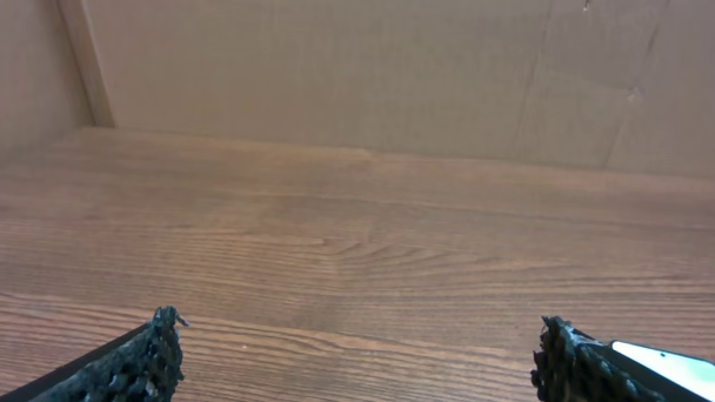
What's the camera's distance to the point at (x=510, y=299)?
approximately 34.1cm
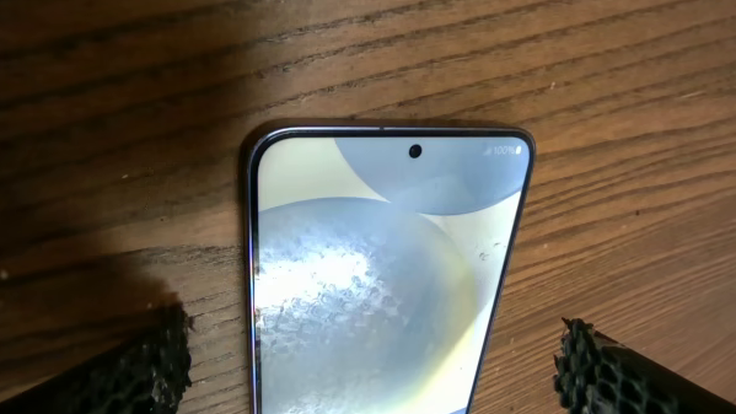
What's the camera's distance to the point at (x=171, y=200)?
approximately 8.5cm
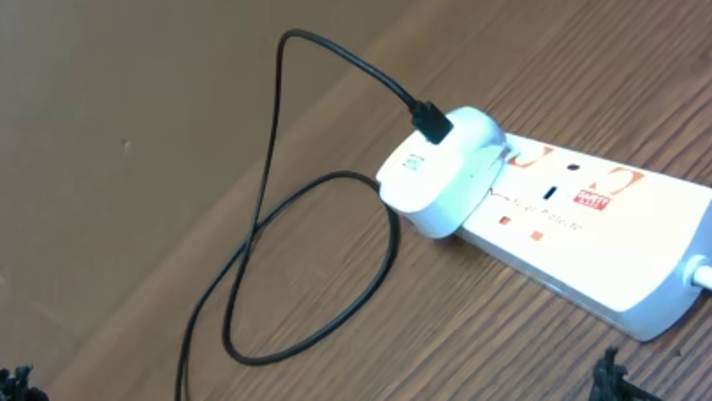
What's the camera's distance to the point at (x=593, y=71)?
approximately 36.1cm
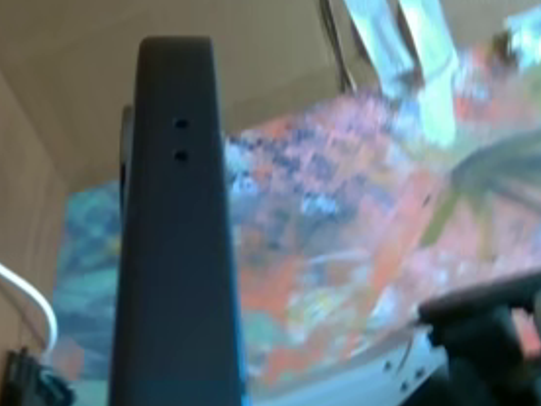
What's the camera's distance to the point at (x=475, y=114)?
approximately 102.9cm
